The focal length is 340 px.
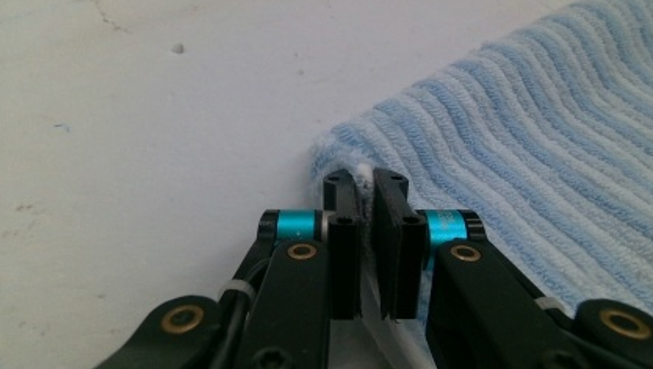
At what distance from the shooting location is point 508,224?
0.098m

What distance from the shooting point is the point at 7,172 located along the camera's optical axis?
120 mm

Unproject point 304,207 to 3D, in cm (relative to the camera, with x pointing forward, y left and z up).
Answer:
(11.0, 0.7, -0.7)

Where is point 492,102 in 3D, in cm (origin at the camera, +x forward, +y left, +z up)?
(12.2, -6.0, 3.0)

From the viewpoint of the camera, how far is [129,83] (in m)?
0.146

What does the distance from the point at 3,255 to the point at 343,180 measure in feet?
0.351

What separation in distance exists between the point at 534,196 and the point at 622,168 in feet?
0.130

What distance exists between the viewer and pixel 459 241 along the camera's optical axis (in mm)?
74

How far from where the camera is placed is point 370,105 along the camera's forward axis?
145mm

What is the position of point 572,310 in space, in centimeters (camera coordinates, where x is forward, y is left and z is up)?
(8.6, -6.3, -3.2)

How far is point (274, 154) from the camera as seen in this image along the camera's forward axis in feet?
0.424

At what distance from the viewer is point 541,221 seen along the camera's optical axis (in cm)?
9.9

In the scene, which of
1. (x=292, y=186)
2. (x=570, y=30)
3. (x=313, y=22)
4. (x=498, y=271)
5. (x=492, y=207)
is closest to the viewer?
(x=498, y=271)

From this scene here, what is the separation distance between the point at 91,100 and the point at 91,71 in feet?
0.062

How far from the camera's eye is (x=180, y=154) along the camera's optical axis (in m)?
0.128

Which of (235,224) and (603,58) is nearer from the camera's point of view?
(235,224)

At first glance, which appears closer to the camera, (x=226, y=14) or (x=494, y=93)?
(x=494, y=93)

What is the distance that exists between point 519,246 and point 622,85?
0.119m

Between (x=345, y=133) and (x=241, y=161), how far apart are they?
0.145ft

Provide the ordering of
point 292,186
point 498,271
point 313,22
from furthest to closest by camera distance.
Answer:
point 313,22
point 292,186
point 498,271

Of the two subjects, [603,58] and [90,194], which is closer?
[90,194]

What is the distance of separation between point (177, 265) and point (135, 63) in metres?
0.101

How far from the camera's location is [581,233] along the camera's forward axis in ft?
0.319
